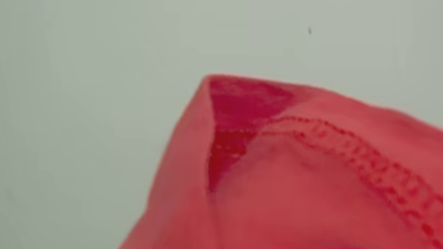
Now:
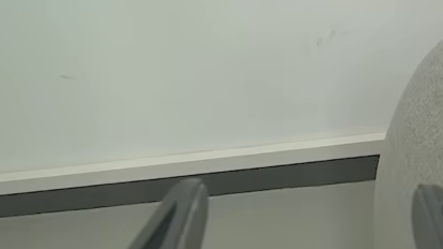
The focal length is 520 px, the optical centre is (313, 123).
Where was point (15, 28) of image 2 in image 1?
out of view
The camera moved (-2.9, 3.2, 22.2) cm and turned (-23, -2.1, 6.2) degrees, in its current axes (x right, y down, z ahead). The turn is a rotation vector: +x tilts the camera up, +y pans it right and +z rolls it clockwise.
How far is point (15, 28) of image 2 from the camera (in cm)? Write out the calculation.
Match in image 1: out of view, so can't triangulate
Depth by eye ≈ 51.1 cm
